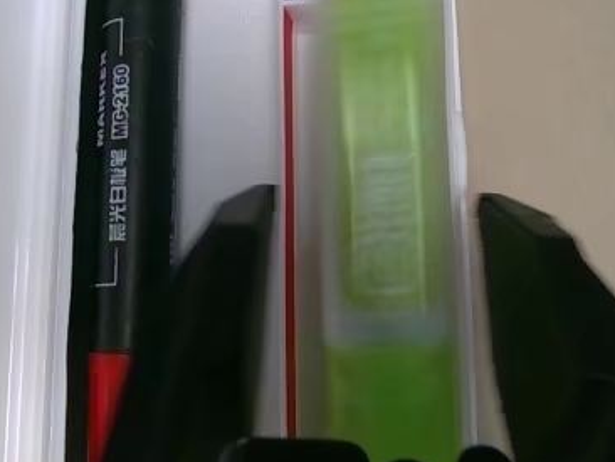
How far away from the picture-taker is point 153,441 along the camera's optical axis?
0.069 meters

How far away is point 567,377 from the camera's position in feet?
0.259

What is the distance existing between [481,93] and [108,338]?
0.099 meters

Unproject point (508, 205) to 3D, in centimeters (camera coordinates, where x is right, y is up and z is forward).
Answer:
(3.4, 0.4, 11.2)

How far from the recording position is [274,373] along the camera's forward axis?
0.475 ft

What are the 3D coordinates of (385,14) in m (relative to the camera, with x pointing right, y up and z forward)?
(0.017, 0.047, 0.141)

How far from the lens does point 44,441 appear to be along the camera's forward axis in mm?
145

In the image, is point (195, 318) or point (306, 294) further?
point (306, 294)

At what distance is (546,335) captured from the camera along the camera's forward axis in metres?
0.086

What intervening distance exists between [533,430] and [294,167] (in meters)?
0.081

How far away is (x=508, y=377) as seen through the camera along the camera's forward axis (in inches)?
3.90

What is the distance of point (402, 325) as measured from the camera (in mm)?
131

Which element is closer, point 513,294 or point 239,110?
point 513,294

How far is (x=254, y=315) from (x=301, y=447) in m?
0.027

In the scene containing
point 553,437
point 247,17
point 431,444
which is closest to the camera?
point 553,437

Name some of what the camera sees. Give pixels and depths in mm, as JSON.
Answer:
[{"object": "red marker", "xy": [136, 153], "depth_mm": 145}, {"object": "lime-green highlighter", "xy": [382, 202], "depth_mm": 137}]

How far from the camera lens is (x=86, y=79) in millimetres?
151

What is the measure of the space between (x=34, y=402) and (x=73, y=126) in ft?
0.198
